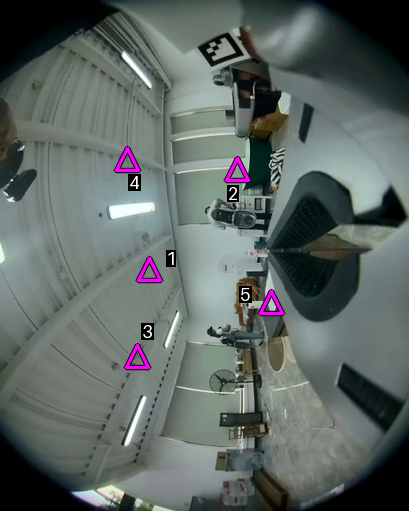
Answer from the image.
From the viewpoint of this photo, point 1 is 2.66 m away.
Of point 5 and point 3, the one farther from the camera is point 3.
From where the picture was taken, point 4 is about 1.47 m away.
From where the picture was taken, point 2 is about 2.80 m away.
